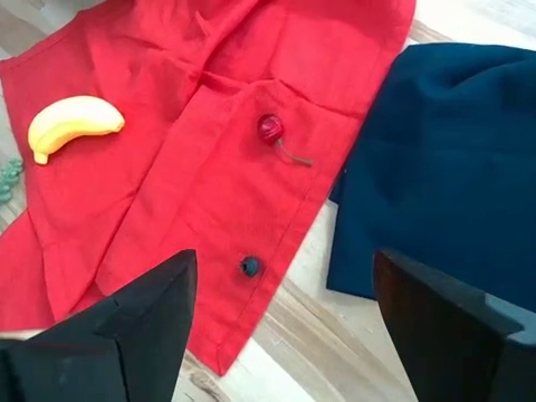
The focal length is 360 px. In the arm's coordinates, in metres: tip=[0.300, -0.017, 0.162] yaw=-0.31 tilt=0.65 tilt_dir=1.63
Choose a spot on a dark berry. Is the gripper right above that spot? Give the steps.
Dark berry: at (250, 266)
Spot straight below the gripper: (329, 278)
Gap right in the picture ≈ -0.057 m
Gap up in the picture ≈ 0.009 m
Picture right, in the arm's axes = (cos(yaw), sin(yaw)) = (cos(-0.31), sin(-0.31)) = (0.952, -0.305)
Picture up, in the arm's axes = (-sin(yaw), cos(yaw)) = (0.305, 0.952)
Move = gap right × picture right + gap up × picture up = -0.057 × (0.952, -0.305) + 0.009 × (0.305, 0.952) = (-0.052, 0.026) m
Target = tip + move = (0.300, -0.017) + (-0.052, 0.026) = (0.248, 0.009) m
Length of the move = √((-0.052)² + 0.026²) = 0.058 m
Lined up (within 0.02 m)? 0.058 ≥ 0.02, so no
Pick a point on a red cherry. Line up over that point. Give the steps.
Red cherry: at (270, 128)
Spot straight below the gripper: (329, 278)
Gap right in the picture ≈ -0.040 m
Gap up in the picture ≈ 0.116 m
Picture right, in the arm's axes = (cos(yaw), sin(yaw)) = (cos(-0.31), sin(-0.31)) = (0.952, -0.305)
Picture up, in the arm's axes = (-sin(yaw), cos(yaw)) = (0.305, 0.952)
Move = gap right × picture right + gap up × picture up = -0.040 × (0.952, -0.305) + 0.116 × (0.305, 0.952) = (-0.003, 0.123) m
Target = tip + move = (0.300, -0.017) + (-0.003, 0.123) = (0.297, 0.106) m
Length of the move = √((-0.003)² + 0.123²) = 0.123 m
Lined up already (within 0.02 m)? 0.123 ≥ 0.02, so no
